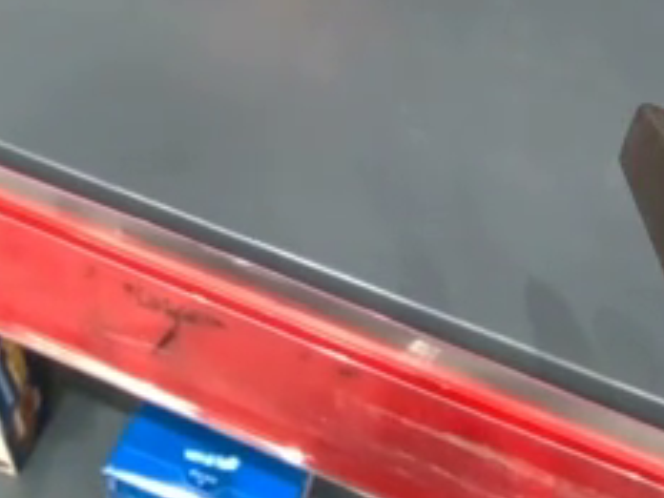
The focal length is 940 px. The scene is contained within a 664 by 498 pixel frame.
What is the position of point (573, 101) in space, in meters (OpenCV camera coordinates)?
(0.063, -0.040, 0.256)

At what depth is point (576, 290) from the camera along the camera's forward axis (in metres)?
0.226

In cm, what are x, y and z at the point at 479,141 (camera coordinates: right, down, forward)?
(3.7, -2.8, 24.5)

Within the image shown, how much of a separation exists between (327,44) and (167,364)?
0.321 feet

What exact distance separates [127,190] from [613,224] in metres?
0.118

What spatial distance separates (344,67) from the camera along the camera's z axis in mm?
253

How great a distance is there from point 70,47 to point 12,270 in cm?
6.3

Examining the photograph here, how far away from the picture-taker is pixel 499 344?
0.212 metres

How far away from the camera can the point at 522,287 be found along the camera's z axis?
0.737 ft

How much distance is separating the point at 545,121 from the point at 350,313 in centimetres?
7.7

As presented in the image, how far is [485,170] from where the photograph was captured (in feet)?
0.789

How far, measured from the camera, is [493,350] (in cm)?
21.2

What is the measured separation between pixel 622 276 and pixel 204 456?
27.5 centimetres

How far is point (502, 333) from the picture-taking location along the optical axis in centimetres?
21.6

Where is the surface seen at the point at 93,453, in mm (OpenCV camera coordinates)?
(-140, 119, 546)

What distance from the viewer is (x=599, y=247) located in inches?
9.15

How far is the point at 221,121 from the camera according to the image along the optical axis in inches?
9.42

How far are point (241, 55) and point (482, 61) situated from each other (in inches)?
2.58
